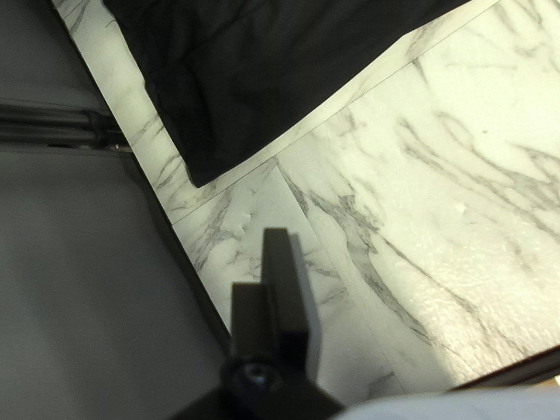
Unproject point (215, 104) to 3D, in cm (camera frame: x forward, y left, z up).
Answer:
(72.0, 7.4, 11.8)

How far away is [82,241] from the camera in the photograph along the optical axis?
25.99 inches

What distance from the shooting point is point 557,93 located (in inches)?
24.19

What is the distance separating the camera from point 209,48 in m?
0.713

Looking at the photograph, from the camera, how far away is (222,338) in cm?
75.6

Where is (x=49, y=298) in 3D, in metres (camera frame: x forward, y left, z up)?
(0.575, 0.218, -0.083)

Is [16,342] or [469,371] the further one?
[469,371]

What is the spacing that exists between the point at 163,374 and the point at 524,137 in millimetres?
426

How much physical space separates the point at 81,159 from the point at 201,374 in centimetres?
28.8

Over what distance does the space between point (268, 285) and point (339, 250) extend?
1.906 ft

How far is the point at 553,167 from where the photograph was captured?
0.617 m

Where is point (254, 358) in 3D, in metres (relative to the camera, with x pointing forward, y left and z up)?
(0.105, 0.004, -0.025)

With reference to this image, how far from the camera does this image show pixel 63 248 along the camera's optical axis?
0.629 m

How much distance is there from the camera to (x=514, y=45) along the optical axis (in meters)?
0.626

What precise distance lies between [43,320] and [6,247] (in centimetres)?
7.7

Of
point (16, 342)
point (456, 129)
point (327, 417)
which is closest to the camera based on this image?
point (327, 417)

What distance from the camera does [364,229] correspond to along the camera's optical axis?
26.93 inches

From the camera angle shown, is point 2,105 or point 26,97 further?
point 26,97

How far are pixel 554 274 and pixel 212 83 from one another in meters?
0.400

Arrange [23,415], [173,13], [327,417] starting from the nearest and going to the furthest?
[327,417] → [23,415] → [173,13]

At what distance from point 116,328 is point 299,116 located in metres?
0.299

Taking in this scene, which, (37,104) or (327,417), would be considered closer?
(327,417)

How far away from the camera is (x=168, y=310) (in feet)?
2.365
